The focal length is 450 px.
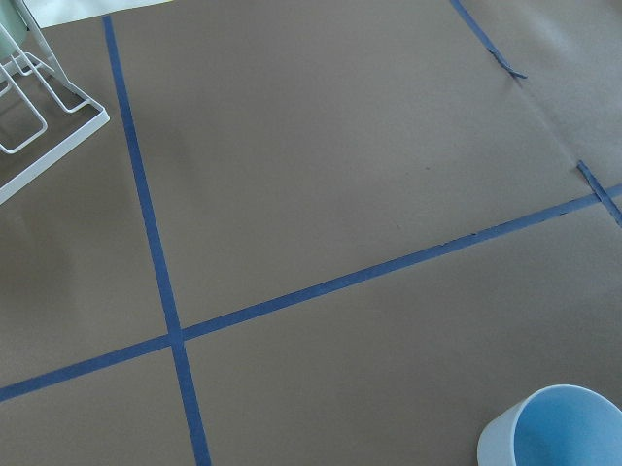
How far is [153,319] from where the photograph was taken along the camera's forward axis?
0.358 m

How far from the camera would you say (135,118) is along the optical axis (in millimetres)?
449

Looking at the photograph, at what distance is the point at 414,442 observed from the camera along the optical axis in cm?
32.2

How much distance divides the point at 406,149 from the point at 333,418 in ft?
0.839

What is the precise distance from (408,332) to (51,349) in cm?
27.6

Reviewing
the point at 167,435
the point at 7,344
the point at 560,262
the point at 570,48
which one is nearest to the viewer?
the point at 167,435

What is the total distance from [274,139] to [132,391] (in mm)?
254

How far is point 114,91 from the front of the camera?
464 mm

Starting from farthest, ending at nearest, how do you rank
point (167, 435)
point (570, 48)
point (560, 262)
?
point (570, 48) → point (560, 262) → point (167, 435)

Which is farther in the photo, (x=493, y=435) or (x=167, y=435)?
(x=167, y=435)

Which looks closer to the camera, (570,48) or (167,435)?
(167,435)

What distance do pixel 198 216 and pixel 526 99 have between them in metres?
0.355

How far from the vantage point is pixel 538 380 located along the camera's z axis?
34.2 cm

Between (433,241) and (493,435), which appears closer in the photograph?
(493,435)

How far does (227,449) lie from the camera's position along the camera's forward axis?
31.7 centimetres

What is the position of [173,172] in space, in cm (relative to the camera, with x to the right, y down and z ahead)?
(-12.9, -5.9, 42.1)

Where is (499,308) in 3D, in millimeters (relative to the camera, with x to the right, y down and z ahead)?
(152, 59, 367)

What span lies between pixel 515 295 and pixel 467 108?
20.3 cm

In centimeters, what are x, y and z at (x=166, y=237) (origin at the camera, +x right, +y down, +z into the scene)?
(-12.5, 0.1, 39.1)

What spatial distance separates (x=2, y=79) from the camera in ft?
1.513

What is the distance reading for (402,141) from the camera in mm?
443

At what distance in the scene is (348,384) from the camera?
338 millimetres

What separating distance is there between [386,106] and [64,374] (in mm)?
375
